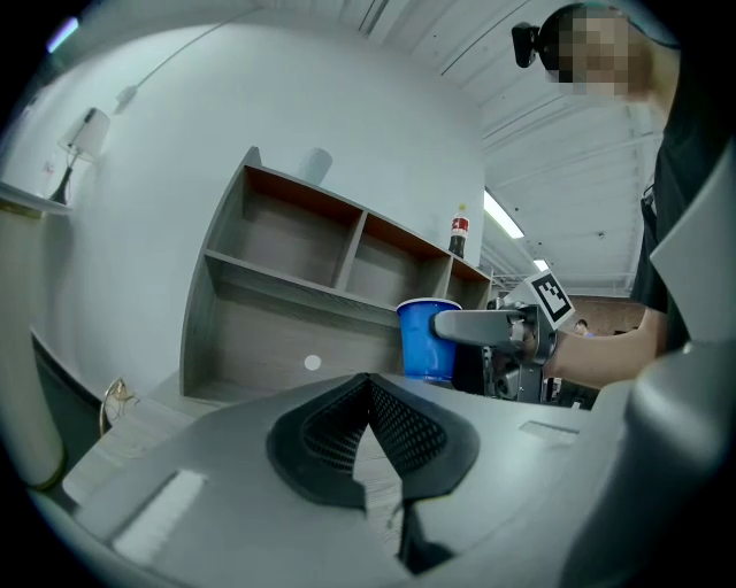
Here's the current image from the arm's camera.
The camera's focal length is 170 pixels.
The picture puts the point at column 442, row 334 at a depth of 145 mm.
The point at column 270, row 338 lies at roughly 438 mm from the camera.
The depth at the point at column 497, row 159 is 1380 mm.
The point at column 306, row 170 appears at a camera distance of 369 mm.
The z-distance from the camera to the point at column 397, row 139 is 589 mm.
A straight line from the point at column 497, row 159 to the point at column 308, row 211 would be 2221 mm long.
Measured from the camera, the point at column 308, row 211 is 470 mm away.
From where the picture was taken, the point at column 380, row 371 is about 575 mm away.
